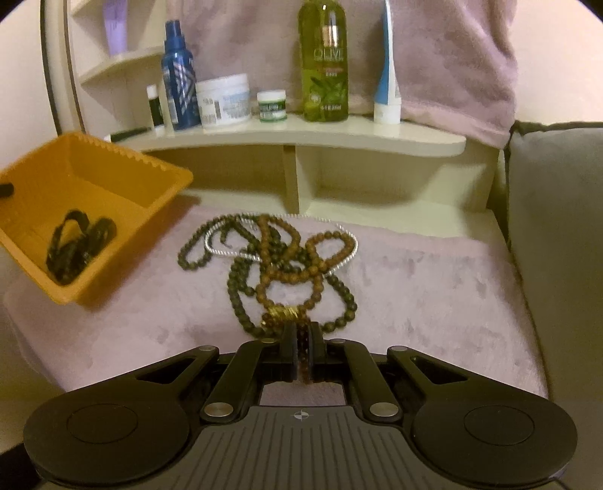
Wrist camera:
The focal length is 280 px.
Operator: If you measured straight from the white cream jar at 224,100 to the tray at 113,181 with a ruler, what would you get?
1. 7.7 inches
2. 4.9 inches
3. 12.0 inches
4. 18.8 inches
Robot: 1
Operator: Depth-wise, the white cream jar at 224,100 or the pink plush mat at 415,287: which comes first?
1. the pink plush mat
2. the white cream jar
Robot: 1
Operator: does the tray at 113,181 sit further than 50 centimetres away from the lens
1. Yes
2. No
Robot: 2
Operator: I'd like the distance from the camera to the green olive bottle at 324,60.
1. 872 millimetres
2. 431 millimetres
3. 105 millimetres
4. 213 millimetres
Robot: 4
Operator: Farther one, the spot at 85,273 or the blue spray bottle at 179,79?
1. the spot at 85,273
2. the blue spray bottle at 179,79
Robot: 2
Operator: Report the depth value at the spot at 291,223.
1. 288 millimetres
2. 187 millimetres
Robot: 1
